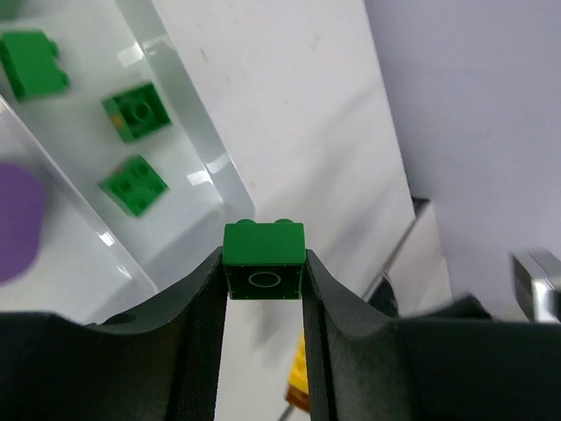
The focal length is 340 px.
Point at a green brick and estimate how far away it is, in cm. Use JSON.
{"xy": [264, 254], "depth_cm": 12.6}
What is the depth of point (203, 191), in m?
0.287
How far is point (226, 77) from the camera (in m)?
0.293
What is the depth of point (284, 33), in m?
0.336
